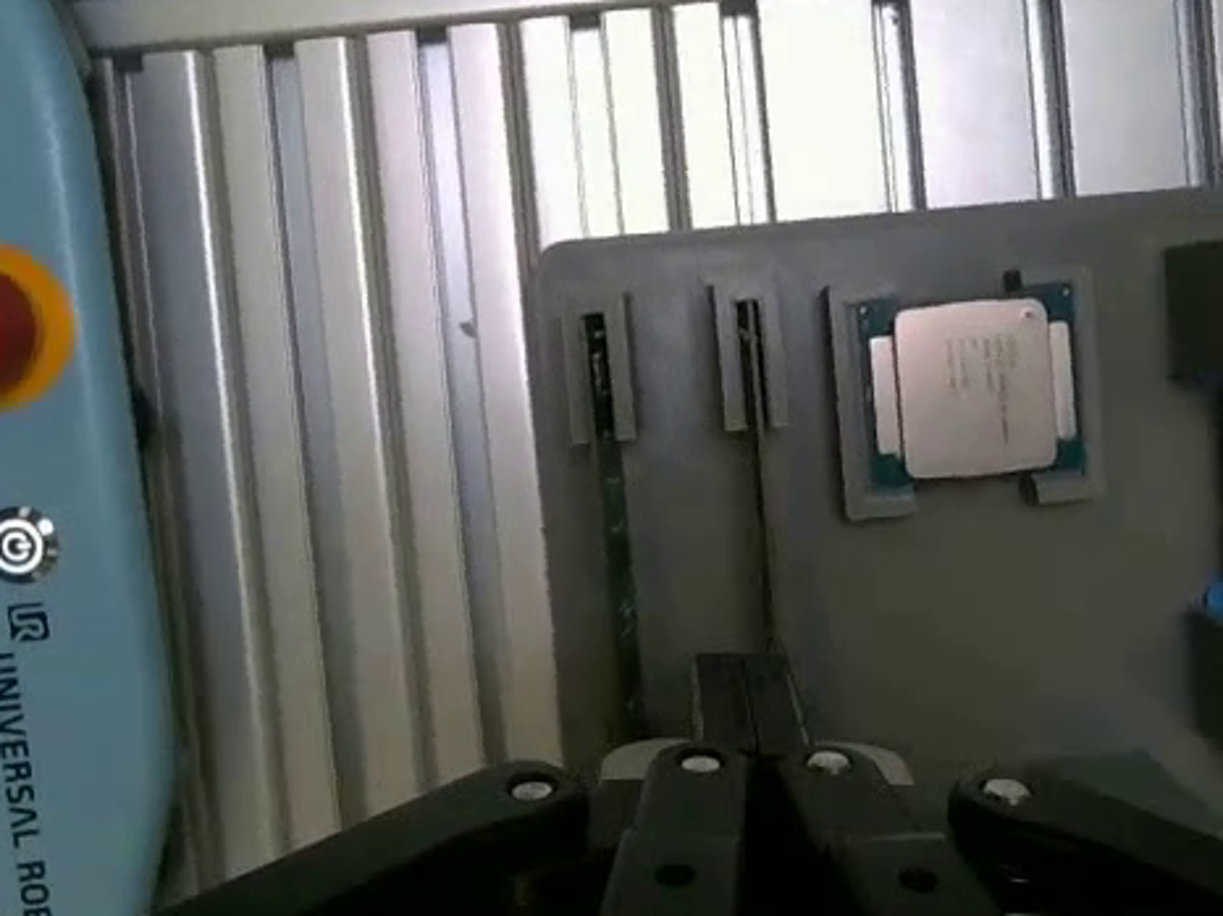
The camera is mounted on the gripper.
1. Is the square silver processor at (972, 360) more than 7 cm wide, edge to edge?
no
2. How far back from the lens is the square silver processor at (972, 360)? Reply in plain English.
Measured from the camera, the square silver processor at (972, 360) is 25 cm away.
